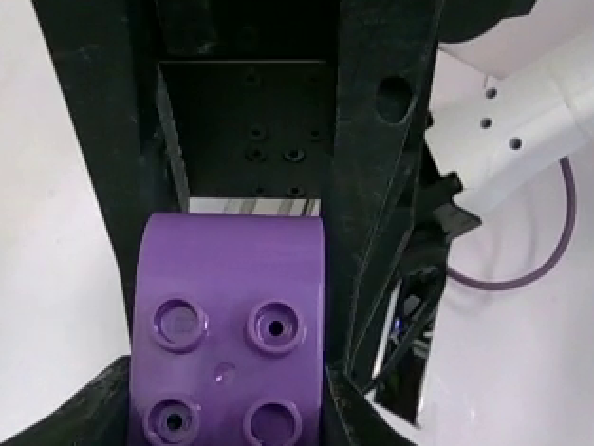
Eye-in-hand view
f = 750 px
The camera is separated from pixel (86, 126) by 15.3 centimetres.
Measured from the camera, pixel (539, 384) is 61.5 centimetres away.
Of pixel (27, 257) and pixel (160, 219), the one sitting further away is pixel (27, 257).
In camera coordinates, pixel (469, 245) has a depth of 66.3 centimetres.
Pixel (353, 122) and pixel (86, 126) sit about 5.4 centimetres from each other.
The camera sees pixel (353, 122) at a depth of 15.0 centimetres.
Pixel (196, 18) lies at roughly 14.9 centimetres from the camera.
